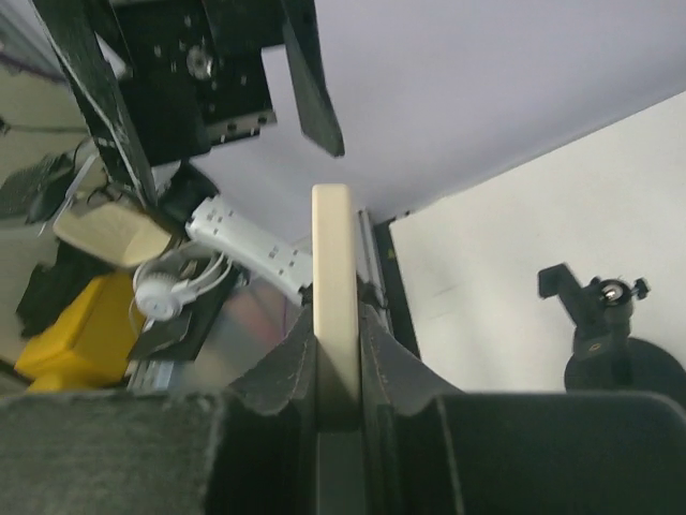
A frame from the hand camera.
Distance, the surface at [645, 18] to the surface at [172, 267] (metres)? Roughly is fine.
1.01 m

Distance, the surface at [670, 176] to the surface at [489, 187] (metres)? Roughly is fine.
0.26 m

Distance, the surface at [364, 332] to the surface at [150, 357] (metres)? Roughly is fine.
0.89 m

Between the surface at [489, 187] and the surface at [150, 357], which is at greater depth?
the surface at [150, 357]

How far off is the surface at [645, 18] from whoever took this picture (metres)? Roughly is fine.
0.67 m

